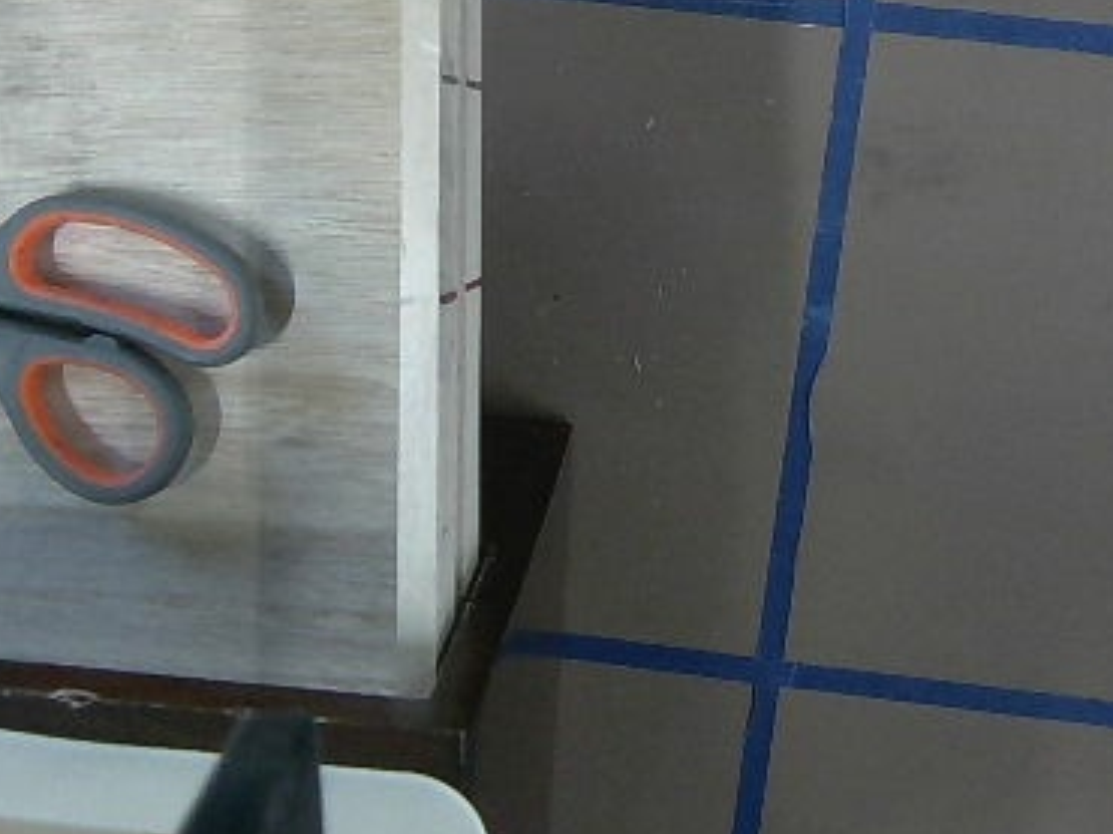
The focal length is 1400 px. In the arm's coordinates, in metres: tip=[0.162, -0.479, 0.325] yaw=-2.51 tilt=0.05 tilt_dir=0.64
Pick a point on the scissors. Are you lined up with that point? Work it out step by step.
Scissors: at (67, 308)
Spot straight below the gripper: (725, 290)
Error right in the image: about -0.173 m
Error up in the image: about 0.018 m
Image right, in the arm's axes = (cos(yaw), sin(yaw)) = (cos(-2.51), sin(-2.51)) = (-0.807, -0.590)
Image up, in the arm's axes = (-sin(yaw), cos(yaw)) = (0.590, -0.807)
Move = error right * image right + error up * image up = -0.173 * (-0.807, -0.590) + 0.018 * (0.590, -0.807) = (0.150, 0.088) m
Target = tip + move = (0.162, -0.479) + (0.150, 0.088) = (0.312, -0.391) m
Distance to move = sqrt(0.150^2 + 0.088^2) = 0.174 m
Lined up (within 0.02 m)? 0.174 >= 0.02, so no
